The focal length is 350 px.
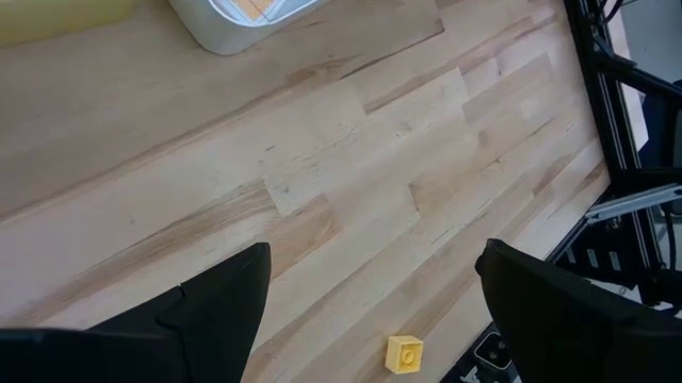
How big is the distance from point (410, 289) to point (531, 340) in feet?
1.037

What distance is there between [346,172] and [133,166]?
0.597 feet

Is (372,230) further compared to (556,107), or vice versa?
(556,107)

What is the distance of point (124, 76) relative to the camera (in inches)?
9.77

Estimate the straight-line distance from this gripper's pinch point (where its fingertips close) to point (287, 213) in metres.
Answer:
0.212

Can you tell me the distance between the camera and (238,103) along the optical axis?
0.289 metres

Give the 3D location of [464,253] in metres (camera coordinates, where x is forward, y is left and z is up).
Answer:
(0.430, -0.150, -0.074)

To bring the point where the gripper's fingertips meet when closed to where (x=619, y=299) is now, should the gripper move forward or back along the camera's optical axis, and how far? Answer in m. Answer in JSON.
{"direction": "back", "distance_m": 0.043}

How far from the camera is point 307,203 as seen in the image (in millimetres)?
322

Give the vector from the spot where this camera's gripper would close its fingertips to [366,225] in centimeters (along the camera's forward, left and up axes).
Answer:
(24.5, -1.3, -1.2)

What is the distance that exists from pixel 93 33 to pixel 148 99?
0.177ft

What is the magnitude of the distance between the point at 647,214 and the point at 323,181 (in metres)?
0.674

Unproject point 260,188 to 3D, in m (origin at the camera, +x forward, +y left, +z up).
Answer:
(0.300, 0.072, 0.005)

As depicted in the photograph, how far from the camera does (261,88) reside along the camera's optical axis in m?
0.299

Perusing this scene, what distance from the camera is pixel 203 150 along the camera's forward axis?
0.276 metres

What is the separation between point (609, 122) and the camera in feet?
1.915

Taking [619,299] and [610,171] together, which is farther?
[610,171]

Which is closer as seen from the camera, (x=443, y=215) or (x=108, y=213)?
(x=108, y=213)

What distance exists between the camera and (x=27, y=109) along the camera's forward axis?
0.729 ft

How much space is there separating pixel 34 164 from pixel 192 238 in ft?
0.364

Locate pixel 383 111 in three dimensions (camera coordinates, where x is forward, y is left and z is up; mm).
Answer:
(365, -41, 88)

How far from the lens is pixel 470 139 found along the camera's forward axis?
0.434m

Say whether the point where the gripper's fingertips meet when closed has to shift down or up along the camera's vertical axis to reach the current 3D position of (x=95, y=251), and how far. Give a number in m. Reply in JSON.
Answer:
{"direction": "down", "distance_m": 0.021}

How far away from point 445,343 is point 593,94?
48.6 cm

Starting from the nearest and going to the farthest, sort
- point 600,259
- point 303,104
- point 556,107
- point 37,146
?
point 37,146 < point 303,104 < point 556,107 < point 600,259

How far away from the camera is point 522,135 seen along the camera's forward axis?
0.489m

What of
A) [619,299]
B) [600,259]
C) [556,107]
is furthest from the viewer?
[600,259]
